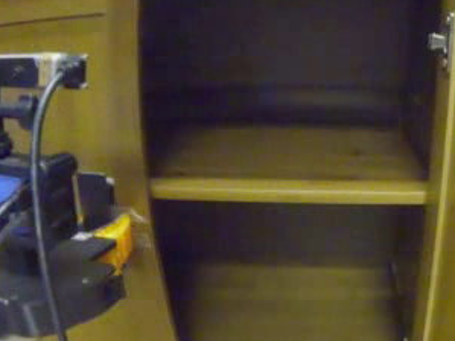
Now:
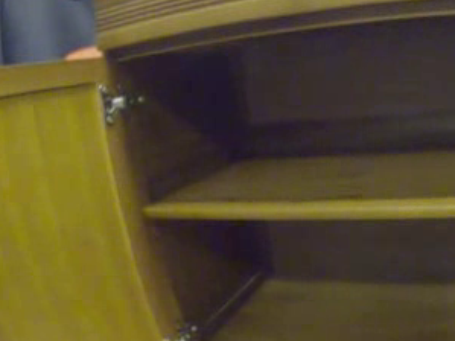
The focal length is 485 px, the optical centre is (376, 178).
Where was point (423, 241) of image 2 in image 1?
[259, 223]
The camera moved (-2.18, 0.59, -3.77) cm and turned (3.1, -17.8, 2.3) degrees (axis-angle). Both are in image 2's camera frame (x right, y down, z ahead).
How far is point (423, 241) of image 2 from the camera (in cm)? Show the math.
Match in image 1: (259, 223)
Lens distortion: too large to triangulate
Depth: about 81.1 cm
